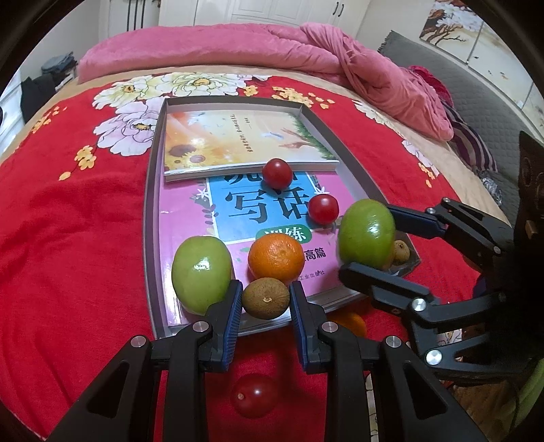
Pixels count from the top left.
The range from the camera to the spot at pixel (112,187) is 6 inches.
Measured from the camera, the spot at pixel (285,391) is 5 inches away.
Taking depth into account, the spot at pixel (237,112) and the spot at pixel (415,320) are 12 inches apart.
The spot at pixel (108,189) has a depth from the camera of 6 inches.
